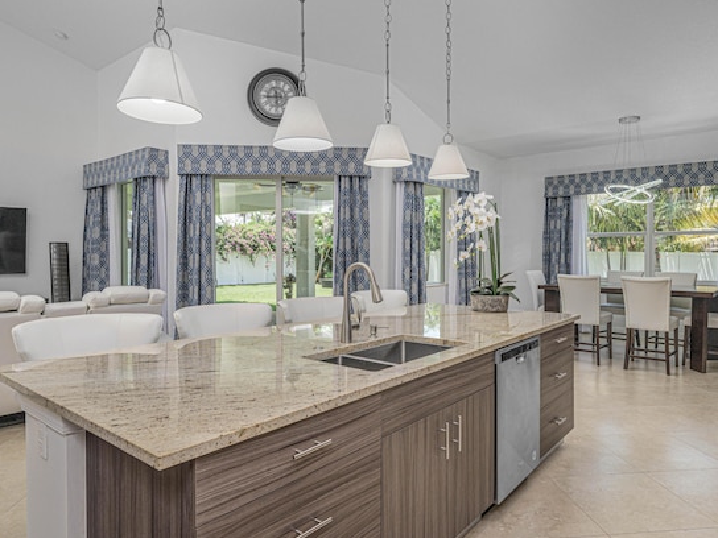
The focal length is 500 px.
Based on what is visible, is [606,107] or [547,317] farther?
[606,107]

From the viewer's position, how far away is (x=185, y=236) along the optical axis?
508 cm

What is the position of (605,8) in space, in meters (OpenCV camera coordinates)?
(2.03, -2.16, 4.09)

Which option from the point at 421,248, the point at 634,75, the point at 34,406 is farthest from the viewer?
the point at 421,248

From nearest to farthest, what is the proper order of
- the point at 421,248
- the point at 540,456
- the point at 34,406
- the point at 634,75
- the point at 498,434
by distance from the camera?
the point at 34,406 → the point at 498,434 → the point at 540,456 → the point at 634,75 → the point at 421,248

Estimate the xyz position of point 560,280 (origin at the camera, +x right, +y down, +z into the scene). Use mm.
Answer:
(2259, 125, 5584)

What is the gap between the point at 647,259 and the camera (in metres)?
6.91

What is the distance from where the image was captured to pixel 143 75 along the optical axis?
1.69 meters

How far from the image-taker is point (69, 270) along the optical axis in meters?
6.21

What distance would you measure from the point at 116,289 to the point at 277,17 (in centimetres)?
292

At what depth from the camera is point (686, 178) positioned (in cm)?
634

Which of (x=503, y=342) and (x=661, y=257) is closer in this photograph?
(x=503, y=342)

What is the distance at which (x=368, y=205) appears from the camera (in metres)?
5.56

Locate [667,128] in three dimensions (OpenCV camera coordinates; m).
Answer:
(3.79, -1.73, 6.11)

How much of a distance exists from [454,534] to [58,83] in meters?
6.80

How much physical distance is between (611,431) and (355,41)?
4157mm

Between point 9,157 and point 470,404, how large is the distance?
20.7 ft

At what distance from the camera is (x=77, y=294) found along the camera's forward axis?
6.37 metres

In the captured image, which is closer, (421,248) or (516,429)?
(516,429)

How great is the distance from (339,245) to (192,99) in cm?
368

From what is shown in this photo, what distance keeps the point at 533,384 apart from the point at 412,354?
71 cm

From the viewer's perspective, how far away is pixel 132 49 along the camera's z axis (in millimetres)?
5702

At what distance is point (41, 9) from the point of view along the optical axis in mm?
5387
